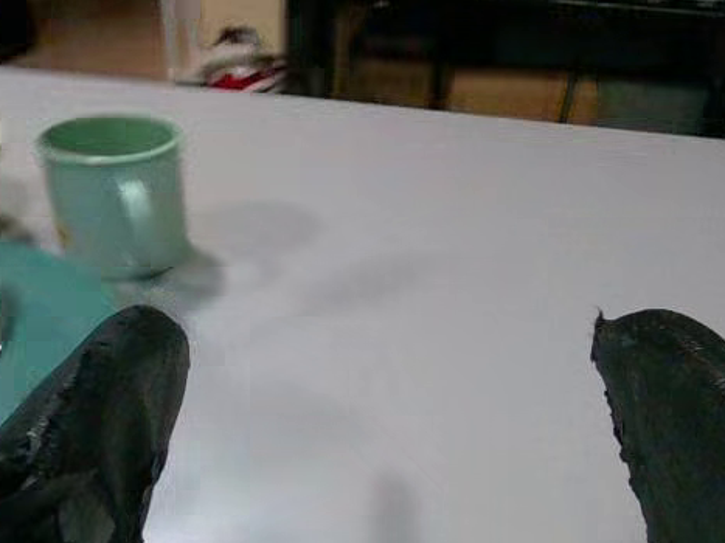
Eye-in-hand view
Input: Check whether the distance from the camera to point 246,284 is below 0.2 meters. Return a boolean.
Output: False
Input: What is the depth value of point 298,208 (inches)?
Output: About 18.2 inches
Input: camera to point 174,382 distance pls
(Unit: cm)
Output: About 9.6 centimeters
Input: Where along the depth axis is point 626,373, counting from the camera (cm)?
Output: About 9.2 centimeters
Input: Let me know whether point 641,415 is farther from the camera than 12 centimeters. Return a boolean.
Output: False
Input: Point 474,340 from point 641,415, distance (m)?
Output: About 0.254 meters
